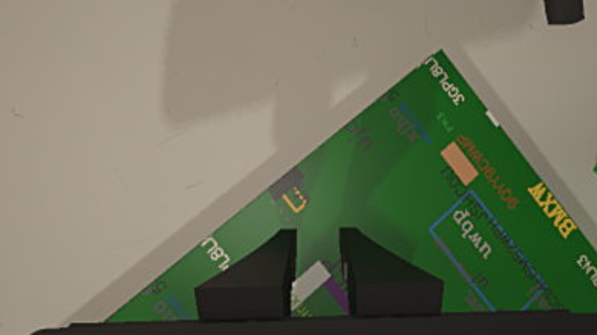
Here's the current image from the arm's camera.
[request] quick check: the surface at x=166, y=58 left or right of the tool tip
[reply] Going by the photo, left.
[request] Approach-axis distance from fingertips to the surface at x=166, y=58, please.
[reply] Close to 33 millimeters.
